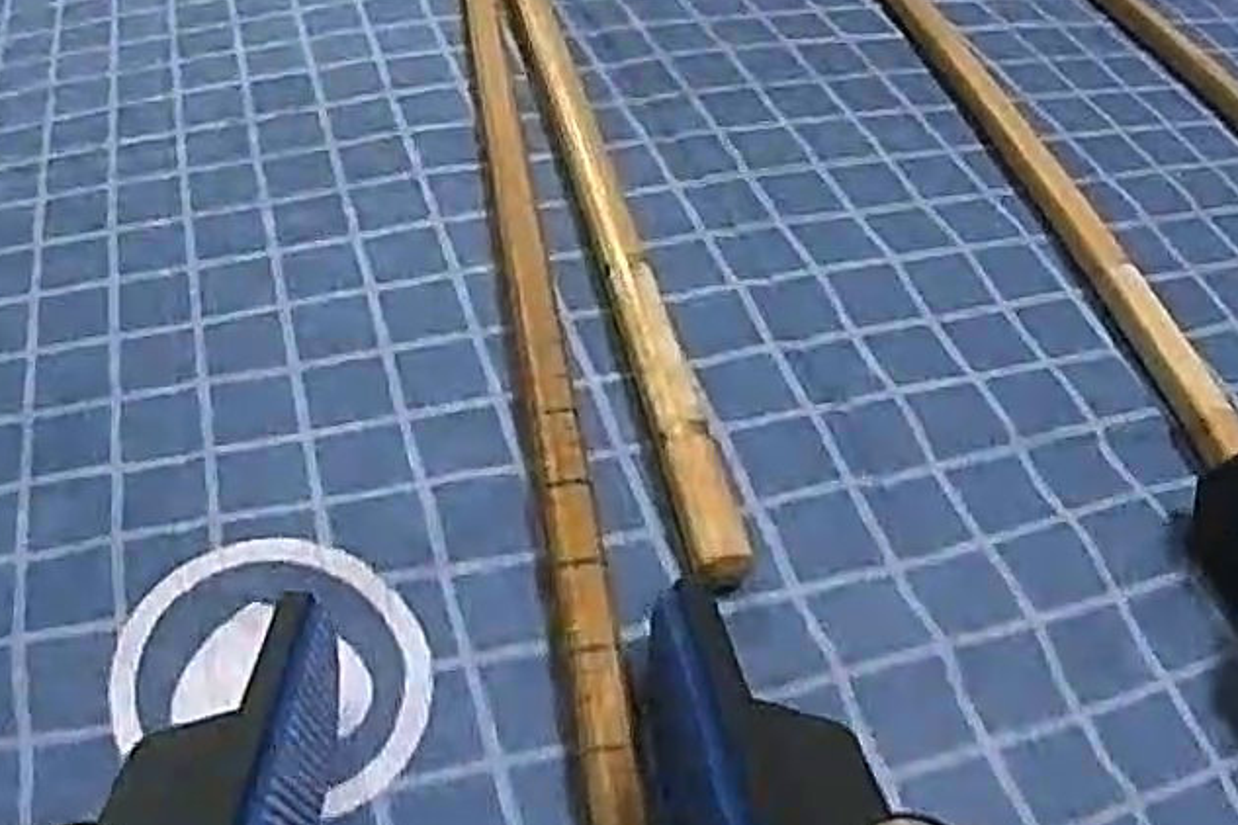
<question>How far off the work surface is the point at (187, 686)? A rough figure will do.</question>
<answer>0 inches</answer>
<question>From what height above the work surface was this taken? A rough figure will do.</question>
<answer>5 inches</answer>
